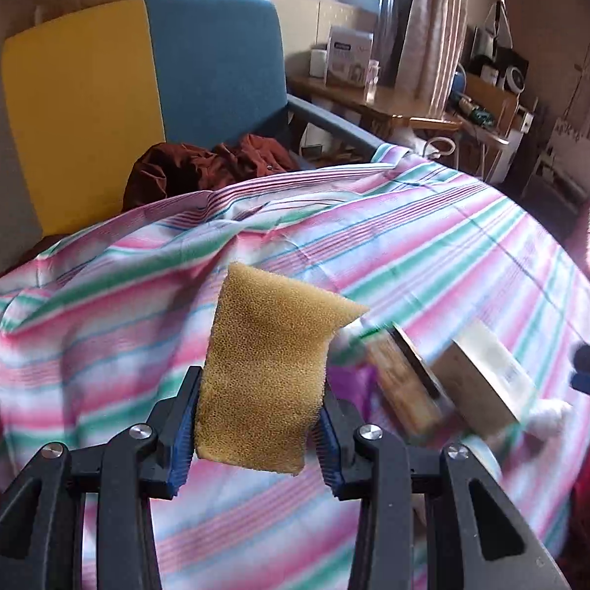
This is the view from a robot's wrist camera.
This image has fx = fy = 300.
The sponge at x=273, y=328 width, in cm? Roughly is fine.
About 4 cm.
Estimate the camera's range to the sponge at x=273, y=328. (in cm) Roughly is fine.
10 cm from the camera.
